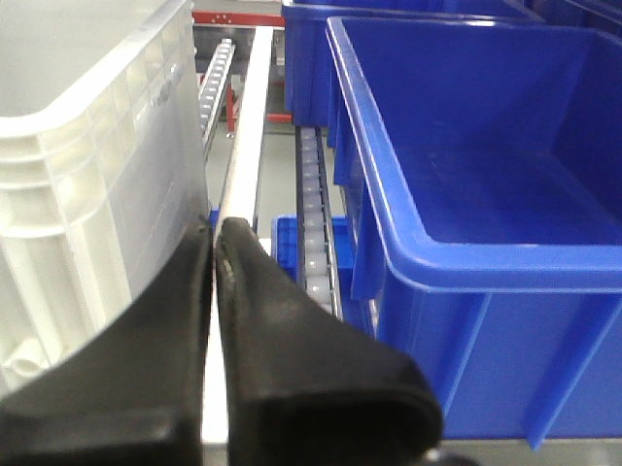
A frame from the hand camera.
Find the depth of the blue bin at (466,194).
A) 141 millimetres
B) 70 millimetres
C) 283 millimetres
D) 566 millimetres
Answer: D
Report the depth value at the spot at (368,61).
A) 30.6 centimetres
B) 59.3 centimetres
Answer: B
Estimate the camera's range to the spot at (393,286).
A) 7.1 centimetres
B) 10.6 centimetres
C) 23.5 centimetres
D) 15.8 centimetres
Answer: C
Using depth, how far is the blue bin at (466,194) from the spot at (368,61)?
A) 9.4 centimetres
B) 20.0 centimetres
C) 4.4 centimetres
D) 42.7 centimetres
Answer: B
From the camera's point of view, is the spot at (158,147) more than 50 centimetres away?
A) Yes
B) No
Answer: B
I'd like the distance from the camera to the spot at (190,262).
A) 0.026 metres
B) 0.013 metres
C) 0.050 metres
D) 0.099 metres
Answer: D
